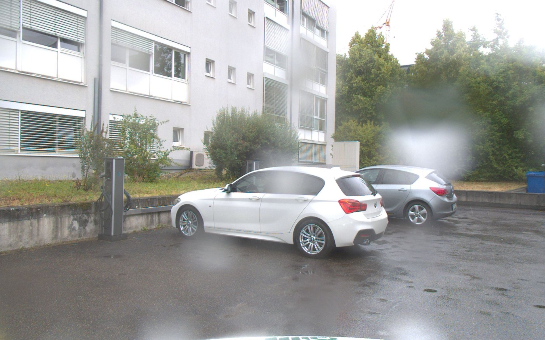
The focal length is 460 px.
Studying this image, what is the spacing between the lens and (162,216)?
10176 mm

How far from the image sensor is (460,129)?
23988mm

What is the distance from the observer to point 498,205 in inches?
617

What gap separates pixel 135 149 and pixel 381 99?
2893 cm

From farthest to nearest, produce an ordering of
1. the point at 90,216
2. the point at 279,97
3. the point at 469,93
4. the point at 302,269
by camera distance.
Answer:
the point at 279,97 → the point at 469,93 → the point at 90,216 → the point at 302,269

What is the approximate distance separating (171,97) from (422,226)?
1130 cm

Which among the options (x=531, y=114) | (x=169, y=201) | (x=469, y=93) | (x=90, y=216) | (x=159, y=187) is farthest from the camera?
(x=469, y=93)

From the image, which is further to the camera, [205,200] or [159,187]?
[159,187]

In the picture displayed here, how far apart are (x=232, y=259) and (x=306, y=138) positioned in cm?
2289

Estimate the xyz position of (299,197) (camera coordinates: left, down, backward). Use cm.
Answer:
(-37, 48, -768)

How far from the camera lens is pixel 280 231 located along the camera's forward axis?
7837 millimetres

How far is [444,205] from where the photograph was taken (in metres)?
11.4

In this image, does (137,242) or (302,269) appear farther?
(137,242)

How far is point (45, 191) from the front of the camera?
9986mm

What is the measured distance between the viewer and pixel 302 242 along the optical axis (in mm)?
7605

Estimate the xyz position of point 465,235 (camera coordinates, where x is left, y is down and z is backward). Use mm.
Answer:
(-4230, 1471, -10269)

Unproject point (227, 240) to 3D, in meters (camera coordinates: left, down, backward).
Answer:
(0.95, 1.34, -8.80)

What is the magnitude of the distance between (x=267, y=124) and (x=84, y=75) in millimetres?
6199

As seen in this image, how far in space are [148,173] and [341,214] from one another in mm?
8742

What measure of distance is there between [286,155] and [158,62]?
28.0 ft

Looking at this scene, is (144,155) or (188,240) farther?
(144,155)

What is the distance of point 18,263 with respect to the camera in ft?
22.3

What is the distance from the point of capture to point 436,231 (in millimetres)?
10899
